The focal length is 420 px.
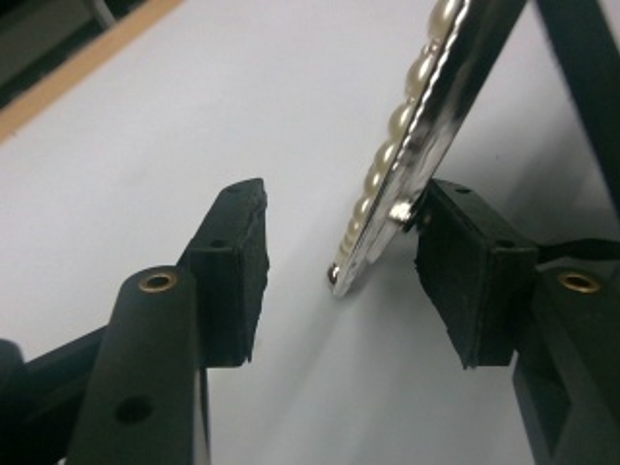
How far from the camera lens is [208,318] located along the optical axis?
0.274 feet

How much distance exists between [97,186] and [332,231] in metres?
0.150

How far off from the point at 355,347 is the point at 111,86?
285 mm

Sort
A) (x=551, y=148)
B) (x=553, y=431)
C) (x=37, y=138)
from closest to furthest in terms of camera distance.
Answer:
(x=553, y=431) → (x=551, y=148) → (x=37, y=138)

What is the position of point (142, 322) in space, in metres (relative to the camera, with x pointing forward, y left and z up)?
(0.067, 0.027, -0.014)

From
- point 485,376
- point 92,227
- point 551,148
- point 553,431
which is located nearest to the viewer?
point 553,431

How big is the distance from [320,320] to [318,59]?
0.617 ft

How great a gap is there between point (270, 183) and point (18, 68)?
1678 millimetres

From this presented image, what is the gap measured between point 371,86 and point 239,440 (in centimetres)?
19.8

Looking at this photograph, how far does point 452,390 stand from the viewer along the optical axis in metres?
0.137

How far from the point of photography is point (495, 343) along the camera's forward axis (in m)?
0.082

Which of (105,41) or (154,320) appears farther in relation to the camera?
(105,41)

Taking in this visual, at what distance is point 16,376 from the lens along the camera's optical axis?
0.200 ft

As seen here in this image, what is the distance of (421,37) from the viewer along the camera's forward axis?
266mm

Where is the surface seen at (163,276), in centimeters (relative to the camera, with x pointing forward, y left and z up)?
(7.8, 2.7, -0.8)

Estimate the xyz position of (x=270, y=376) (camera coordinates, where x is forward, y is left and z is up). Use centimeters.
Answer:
(15.4, 1.4, -5.3)

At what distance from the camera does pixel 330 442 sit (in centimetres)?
13.6

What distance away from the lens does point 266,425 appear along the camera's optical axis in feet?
0.473

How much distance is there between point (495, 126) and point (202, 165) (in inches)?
6.12

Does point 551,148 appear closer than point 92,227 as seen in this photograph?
Yes

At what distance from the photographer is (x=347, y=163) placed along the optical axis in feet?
0.693

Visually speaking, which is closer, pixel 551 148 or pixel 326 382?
pixel 326 382

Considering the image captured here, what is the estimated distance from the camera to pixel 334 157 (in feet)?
0.709
